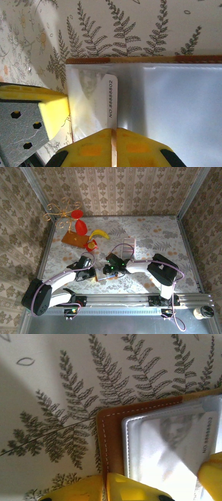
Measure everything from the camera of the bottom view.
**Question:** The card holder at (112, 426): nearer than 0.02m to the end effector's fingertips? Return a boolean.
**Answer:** false

